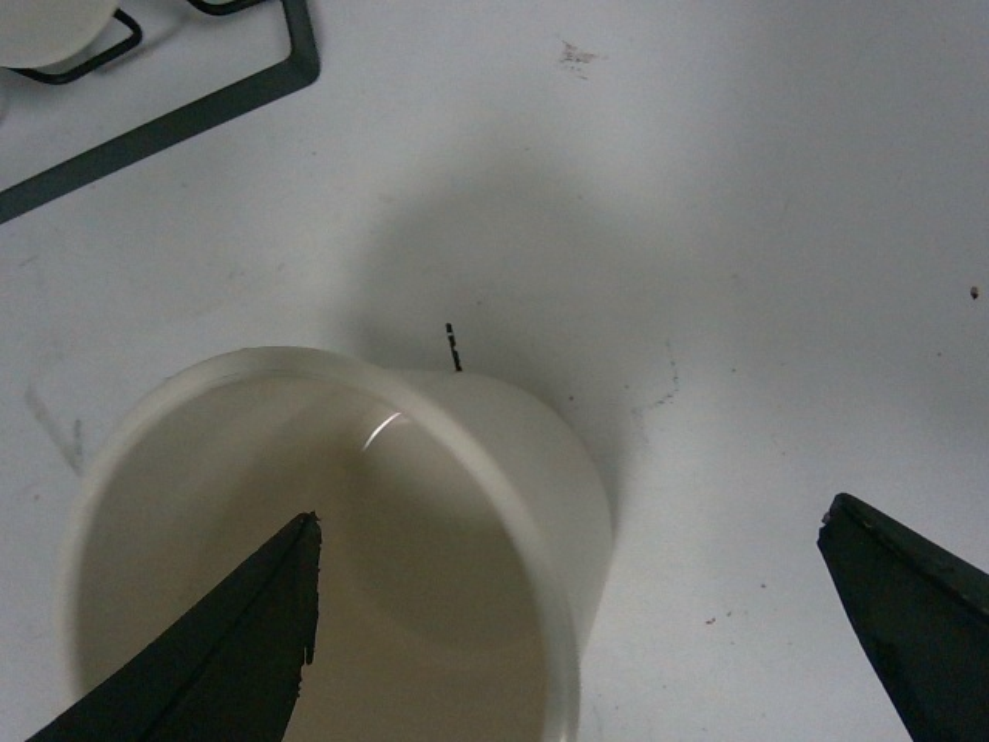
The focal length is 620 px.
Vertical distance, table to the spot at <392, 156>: 0.0 cm
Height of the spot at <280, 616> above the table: 9.6 cm
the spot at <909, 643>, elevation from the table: 7.6 cm
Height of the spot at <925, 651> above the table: 7.8 cm
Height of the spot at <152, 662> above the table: 11.5 cm
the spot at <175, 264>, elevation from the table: 0.0 cm
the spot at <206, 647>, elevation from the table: 11.1 cm
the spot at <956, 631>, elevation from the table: 8.3 cm
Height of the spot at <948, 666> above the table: 8.2 cm
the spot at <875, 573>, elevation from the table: 7.1 cm
